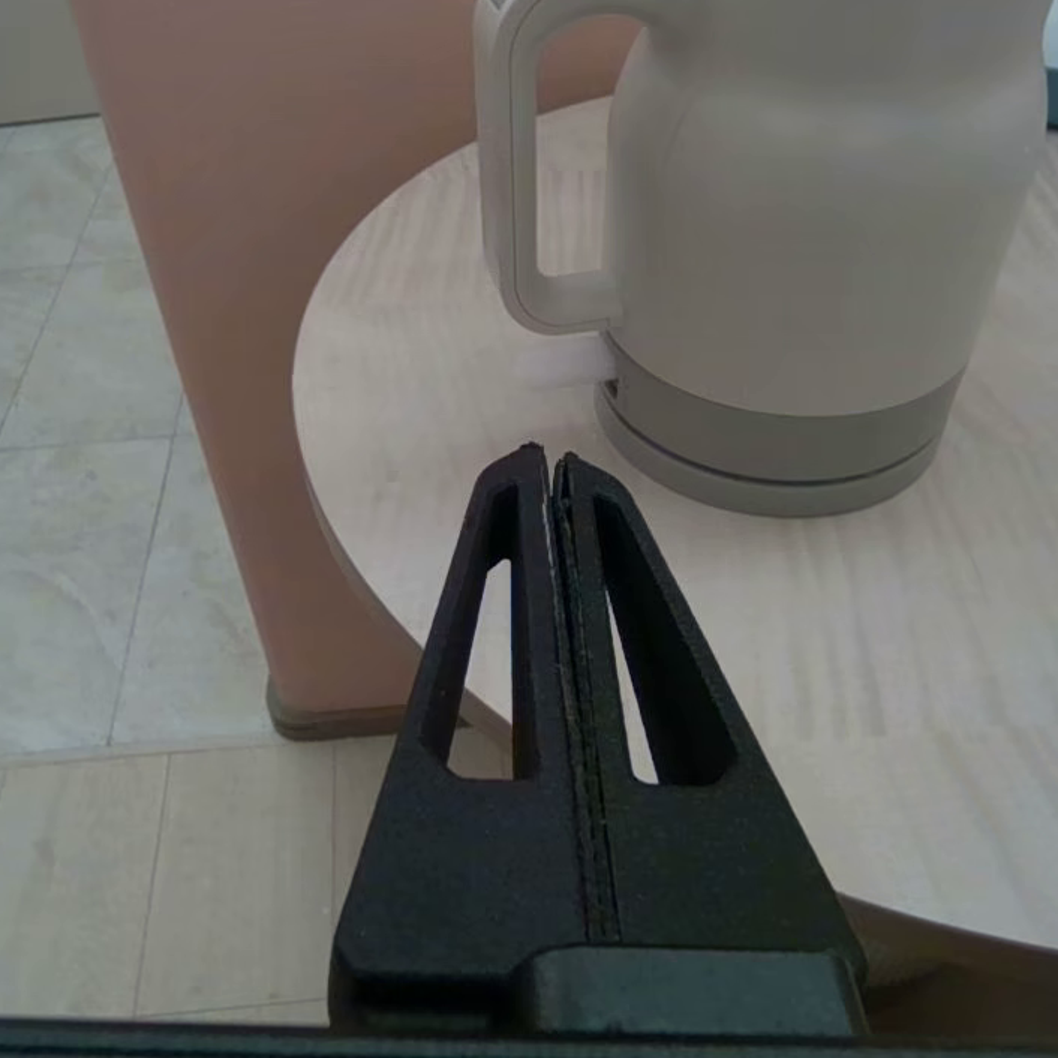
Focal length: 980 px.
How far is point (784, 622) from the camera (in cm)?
34.7
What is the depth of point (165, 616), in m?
1.357
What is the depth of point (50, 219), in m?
2.187
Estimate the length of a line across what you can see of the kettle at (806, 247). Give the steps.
True size ≈ 17.1 cm
Endpoints: (484, 247), (1006, 247)
Size in pixels = 1006 - 484 = 522 px
